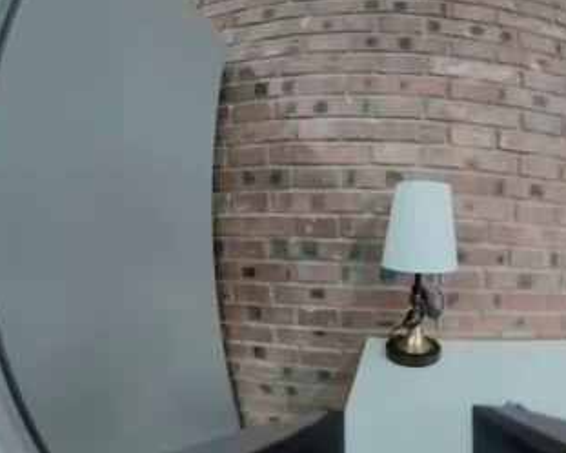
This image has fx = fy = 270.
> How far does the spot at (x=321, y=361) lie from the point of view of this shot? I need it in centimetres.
I'd estimate 68.0 cm.
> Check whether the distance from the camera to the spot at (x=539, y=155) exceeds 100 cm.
nope
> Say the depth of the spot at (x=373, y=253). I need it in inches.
24.5 in.
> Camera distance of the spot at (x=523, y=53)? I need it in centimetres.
Approximately 46.7 cm.
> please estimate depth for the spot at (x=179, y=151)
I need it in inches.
23.2 in or so.
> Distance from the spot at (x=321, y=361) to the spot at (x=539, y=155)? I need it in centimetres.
They're about 77.8 cm apart.
